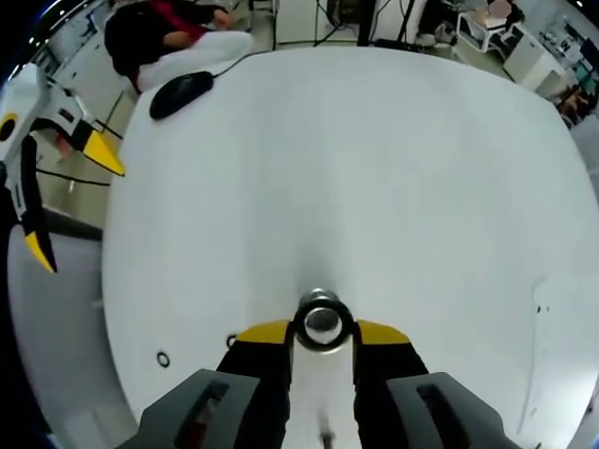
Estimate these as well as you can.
What distance separates the large washer at 302,323 from the camera? Roughly is fine. -> 0.13 metres.
What depth does the camera see the spot at pixel 233,230 at? Roughly is fine. -> 0.21 metres.
Say which is nearer to the lens: the spot at pixel 486,115 or the spot at pixel 237,232. -> The spot at pixel 237,232.
Which has the lower depth value, the spot at pixel 298,121 or the spot at pixel 358,44? -> The spot at pixel 298,121.
Check whether the distance from the camera to the spot at pixel 483,209 is below 0.5 metres. -> Yes.
What distance separates the spot at pixel 283,44 from the camera? Roughly is fine. -> 1.37 metres.
